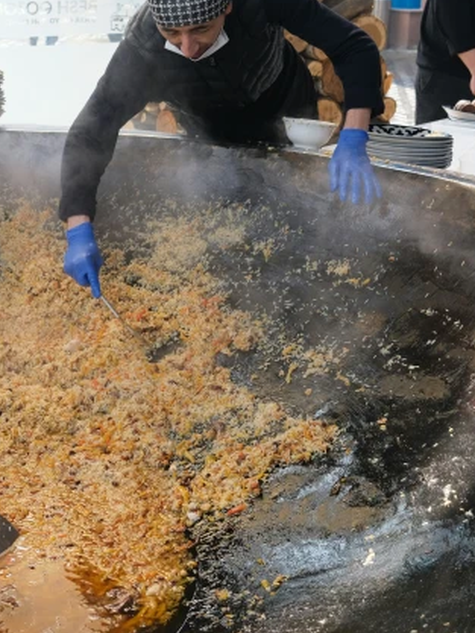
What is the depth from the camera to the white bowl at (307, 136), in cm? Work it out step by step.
Opposite edges: (283, 125), (337, 131)
Actual size parallel to the image plane ≈ 15.0 cm
Apparent size = √((337 − 283)² + (131 − 125)²) = 54 px
Focal length ≈ 920 px
Distance = focal length × actual size ÷ apparent size = 920 × 15.0 ÷ 54 = 255.6 cm
